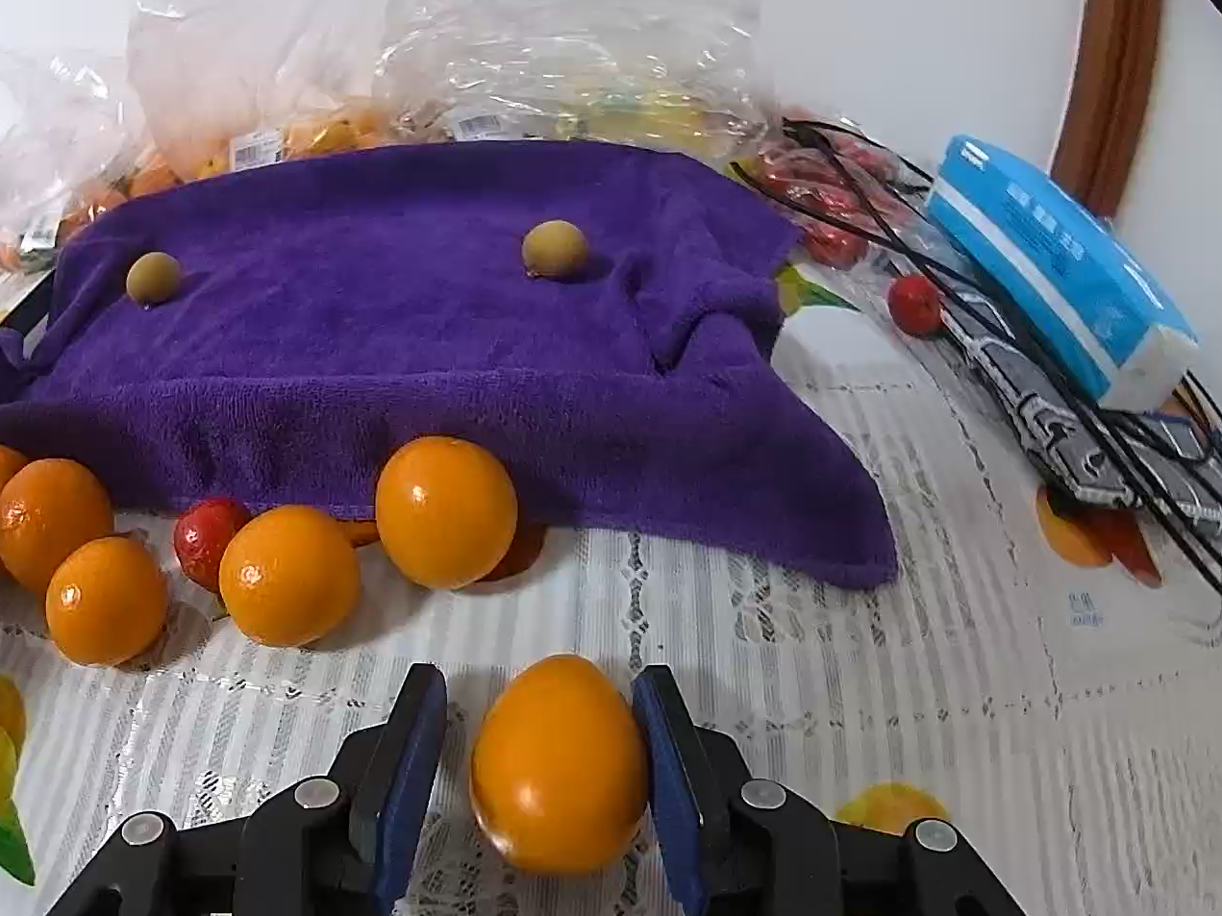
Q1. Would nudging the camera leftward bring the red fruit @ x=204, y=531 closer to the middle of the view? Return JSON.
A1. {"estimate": "yes"}

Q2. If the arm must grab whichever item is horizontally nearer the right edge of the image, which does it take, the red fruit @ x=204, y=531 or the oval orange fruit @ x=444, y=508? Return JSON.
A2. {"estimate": "the oval orange fruit"}

